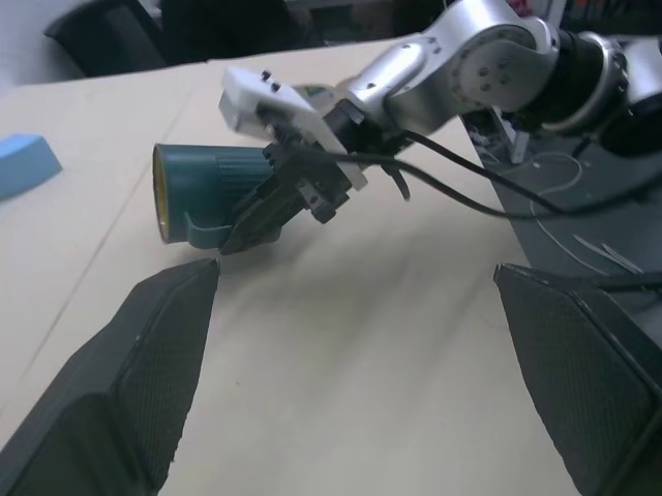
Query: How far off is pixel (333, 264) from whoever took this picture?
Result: 13.7 inches
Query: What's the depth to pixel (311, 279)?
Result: 13.3 inches
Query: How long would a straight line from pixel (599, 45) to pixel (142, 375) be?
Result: 13.3 inches
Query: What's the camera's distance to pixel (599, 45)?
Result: 10.8 inches
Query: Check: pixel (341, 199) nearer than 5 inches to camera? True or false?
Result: False
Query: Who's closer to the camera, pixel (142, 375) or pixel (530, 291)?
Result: Pixel (142, 375)
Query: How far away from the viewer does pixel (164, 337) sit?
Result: 2.7 inches
